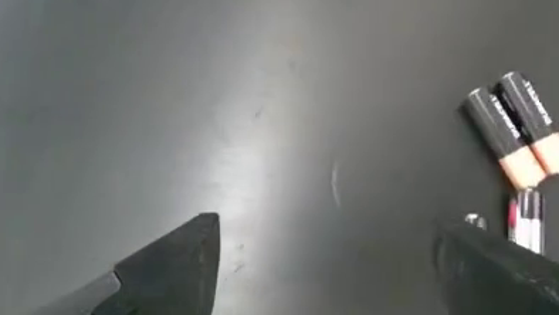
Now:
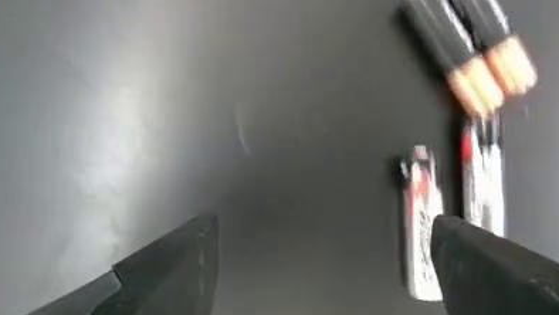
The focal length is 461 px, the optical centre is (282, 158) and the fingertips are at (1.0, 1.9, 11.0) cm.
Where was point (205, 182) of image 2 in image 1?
[304, 223]
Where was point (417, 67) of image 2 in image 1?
[476, 151]
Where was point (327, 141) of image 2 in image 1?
[398, 202]
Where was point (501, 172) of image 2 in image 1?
[540, 235]
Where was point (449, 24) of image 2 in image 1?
[498, 118]
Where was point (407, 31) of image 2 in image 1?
[468, 122]
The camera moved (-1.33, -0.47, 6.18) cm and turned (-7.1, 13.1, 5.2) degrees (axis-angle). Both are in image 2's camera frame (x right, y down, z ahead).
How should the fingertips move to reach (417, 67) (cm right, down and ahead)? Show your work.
Same point in image 1: (476, 151)
Lens distortion: small
Corrected for the turn = (476, 151) rotated by (7.1, -13.1, -5.2) degrees = (359, 84)
Shift in x = 359 − 417 = -58 px
Pixels from centre = 359 − 282 = 77 px
Depth = (focal length × move right − pixels from centre × move ahead) ÷ shift = (461 × (-1.33) − 77 × 6.18) ÷ (-58) = (-613.13 − 475.86) ÷ (-58) = -1088.99 ÷ (-58) = 18.8 cm
Right of the camera = (x − centre x) × depth ÷ focal length = (417 − 282) × 18.8 ÷ 461 = 5.5 cm
Down from the camera = (y − centre y) × depth ÷ focal length = (67 − 158) × 18.8 ÷ 461 = -3.7 cm
Offset = (right, down, depth) − fingertips = (5.5, -3.7, 18.8) − (1.0, 1.9, 11.0) = (4.5, -5.6, 7.8) cm
If I closed now, would that point be between the fingertips? no
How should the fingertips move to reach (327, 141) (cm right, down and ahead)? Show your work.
Same point in image 1: (398, 202)
Lens distortion: small
Corrected for the turn = (398, 202) rotated by (7.1, -13.1, -5.2) degrees = (291, 138)
Shift in x = 291 − 327 = -36 px
Pixels from centre = 291 − 282 = 9 px
Depth = (focal length × move right − pixels from centre × move ahead) ÷ shift = (461 × (-1.33) − 9 × 6.18) ÷ (-36) = (-613.13 − 55.62) ÷ (-36) = -668.75 ÷ (-36) = 18.6 cm
Right of the camera = (x − centre x) × depth ÷ focal length = (327 − 282) × 18.6 ÷ 461 = 1.8 cm
Down from the camera = (y − centre y) × depth ÷ focal length = (141 − 158) × 18.6 ÷ 461 = -0.7 cm
Offset = (right, down, depth) − fingertips = (1.8, -0.7, 18.6) − (1.0, 1.9, 11.0) = (0.8, -2.6, 7.6) cm
If I closed now, would that point be between the fingertips? no
